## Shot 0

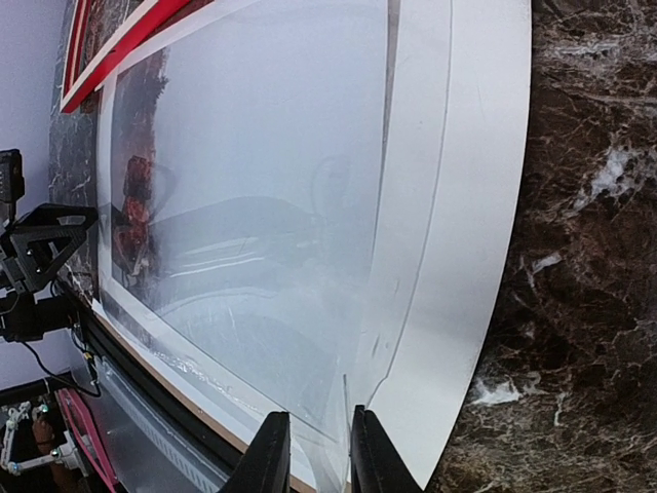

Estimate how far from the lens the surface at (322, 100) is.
The depth of the surface at (322, 100) is 147 millimeters.

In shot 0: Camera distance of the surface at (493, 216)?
The range from the camera to the surface at (493, 216) is 111 millimeters.

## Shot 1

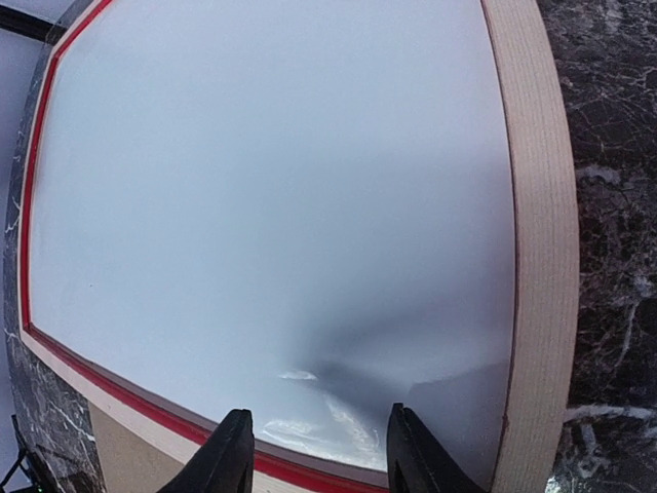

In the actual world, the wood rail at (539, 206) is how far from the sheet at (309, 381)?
Measured point to point, the wood rail at (539, 206) and the sheet at (309, 381) are 90 millimeters apart.

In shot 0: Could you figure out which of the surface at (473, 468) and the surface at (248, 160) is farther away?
Between the surface at (473, 468) and the surface at (248, 160), the more distant from the lens is the surface at (248, 160).

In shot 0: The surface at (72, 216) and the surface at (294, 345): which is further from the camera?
Of the pair the surface at (72, 216) and the surface at (294, 345), the one farther out is the surface at (72, 216).

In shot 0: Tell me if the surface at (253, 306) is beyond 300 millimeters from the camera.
Nope

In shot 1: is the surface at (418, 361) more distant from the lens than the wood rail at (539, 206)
Yep

